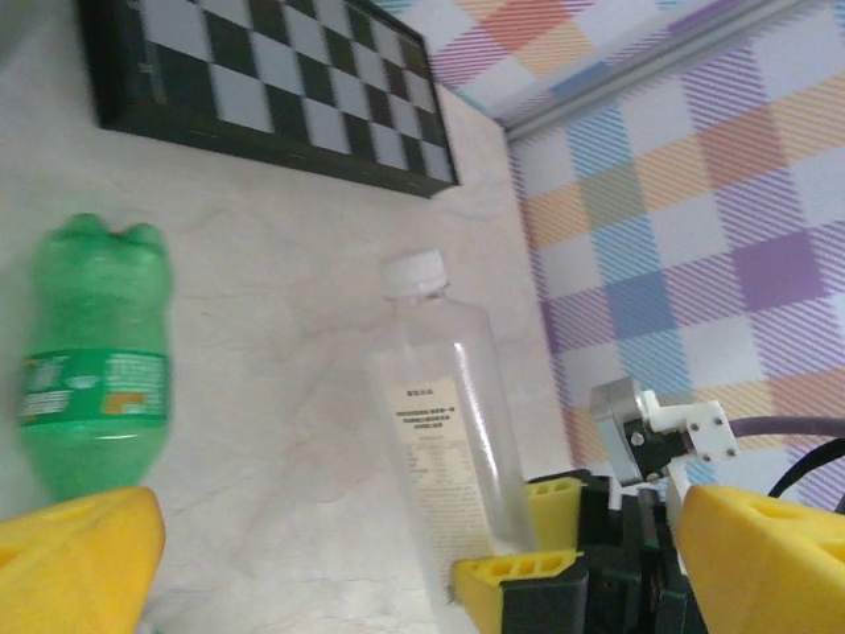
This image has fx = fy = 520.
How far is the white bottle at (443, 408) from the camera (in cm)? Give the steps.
Actual size: about 14.8 cm
Endpoints: (408, 256), (477, 557)
Apparent size = sqrt((477 - 408)^2 + (557 - 256)^2) = 309 px
Depth = focal length * actual size / apparent size = 520 * 14.8 / 309 = 24.9 cm
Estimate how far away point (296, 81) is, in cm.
39.3
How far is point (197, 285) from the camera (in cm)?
33.3
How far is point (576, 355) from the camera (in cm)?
81.3
